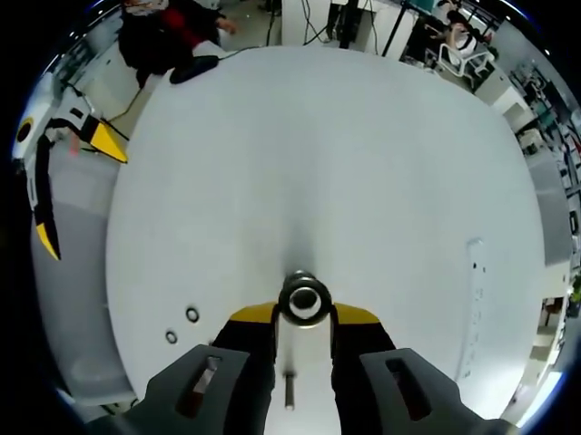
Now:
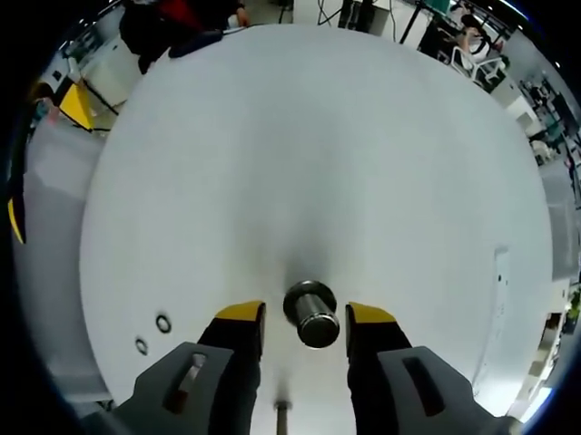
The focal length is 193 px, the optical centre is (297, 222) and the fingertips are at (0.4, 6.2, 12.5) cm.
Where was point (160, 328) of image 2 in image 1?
[190, 318]
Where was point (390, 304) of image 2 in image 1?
[370, 294]
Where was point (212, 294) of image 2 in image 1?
[230, 289]
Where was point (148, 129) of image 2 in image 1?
[159, 152]
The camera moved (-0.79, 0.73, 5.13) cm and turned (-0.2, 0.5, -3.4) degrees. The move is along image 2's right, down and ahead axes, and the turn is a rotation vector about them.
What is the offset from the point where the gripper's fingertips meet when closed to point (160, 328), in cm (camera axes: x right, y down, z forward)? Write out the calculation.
In image 1: (190, 318)
Lens distortion: too large to triangulate
Depth by eye ≈ 12.5 cm
Right of the camera ≈ -12.6 cm
Down from the camera ≈ 9.8 cm
Offset = (right, down, depth) - fingertips = (-12.6, 9.8, 12.5) - (0.4, 6.2, 12.5) = (-13.0, 3.6, 0.0) cm
Between the fingers? no
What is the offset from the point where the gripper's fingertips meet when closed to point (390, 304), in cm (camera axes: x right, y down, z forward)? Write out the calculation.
In image 1: (370, 294)
Lens distortion: too large to triangulate
Depth by eye ≈ 13.8 cm
Right of the camera ≈ 7.8 cm
Down from the camera ≈ 6.9 cm
Offset = (right, down, depth) - fingertips = (7.8, 6.9, 13.8) - (0.4, 6.2, 12.5) = (7.4, 0.7, 1.3) cm
Between the fingers? no
